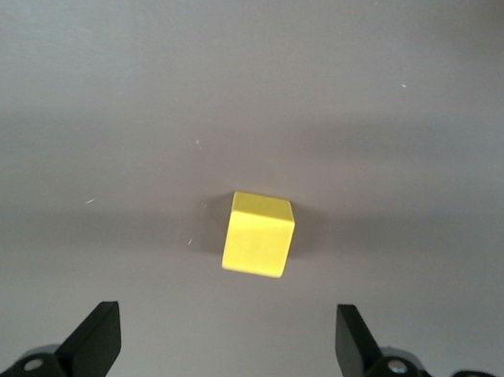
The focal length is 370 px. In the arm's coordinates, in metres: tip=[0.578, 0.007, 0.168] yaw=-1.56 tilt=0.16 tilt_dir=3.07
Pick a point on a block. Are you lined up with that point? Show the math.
Block: pixel (258, 233)
Spot straight below the gripper: (241, 215)
Offset right in the image ~ 0.012 m
Offset up in the image ~ -0.015 m
Image right, in the arm's axes = (cos(yaw), sin(yaw)) = (cos(-1.56), sin(-1.56)) = (0.011, -1.000)
Image up, in the arm's axes = (-sin(yaw), cos(yaw)) = (1.000, 0.011)
Move = offset right * image right + offset up * image up = 0.012 * (0.011, -1.000) + (-0.015) * (1.000, 0.011) = (-0.015, -0.012) m
Target = tip + move = (0.578, 0.007) + (-0.015, -0.012) = (0.563, -0.005) m
Distance to move = sqrt((-0.015)**2 + (-0.012)**2) = 0.019 m
Lined up (within 0.02 m)? 0.019 < 0.02, so yes
